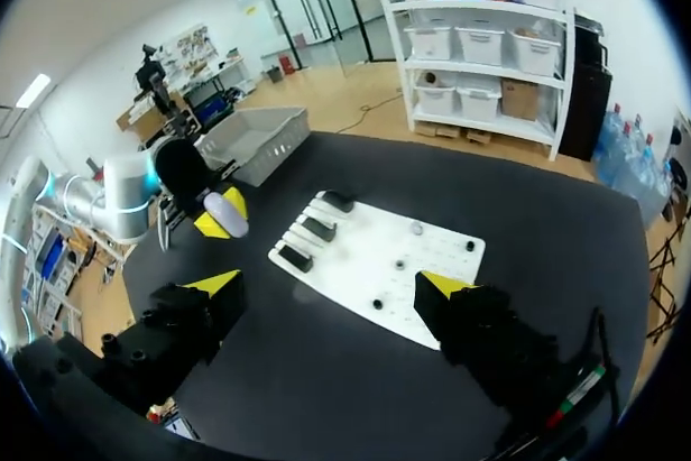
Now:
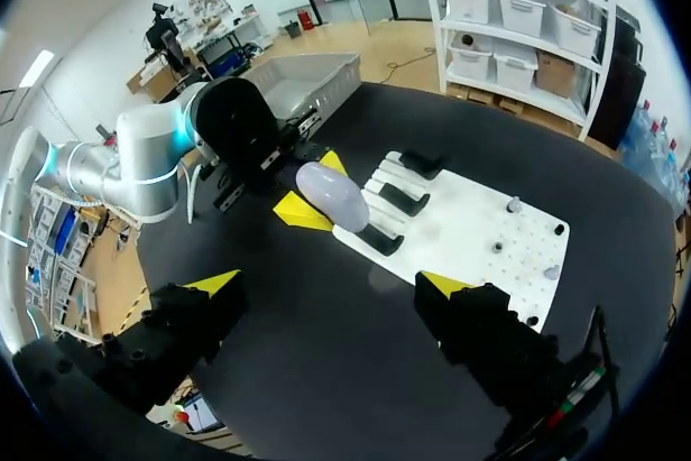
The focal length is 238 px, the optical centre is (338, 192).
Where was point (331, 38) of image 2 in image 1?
[311, 82]
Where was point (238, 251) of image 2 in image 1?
[202, 273]
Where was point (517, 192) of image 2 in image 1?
[431, 216]
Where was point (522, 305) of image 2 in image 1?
hidden
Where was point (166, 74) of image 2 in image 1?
[153, 115]
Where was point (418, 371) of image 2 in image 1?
[330, 369]
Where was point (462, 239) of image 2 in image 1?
[369, 259]
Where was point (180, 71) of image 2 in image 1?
[166, 113]
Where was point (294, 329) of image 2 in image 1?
[237, 331]
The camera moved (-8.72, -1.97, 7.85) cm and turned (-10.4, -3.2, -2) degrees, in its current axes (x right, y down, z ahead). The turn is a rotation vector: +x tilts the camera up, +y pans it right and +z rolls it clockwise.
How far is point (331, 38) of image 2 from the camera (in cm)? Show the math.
In image 1: (311, 82)
Lens distortion: too large to triangulate
Depth by eye ≈ 294.5 cm
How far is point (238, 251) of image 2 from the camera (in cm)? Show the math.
In image 1: (202, 273)
Lens distortion: too large to triangulate
Depth by eye ≈ 34.7 cm
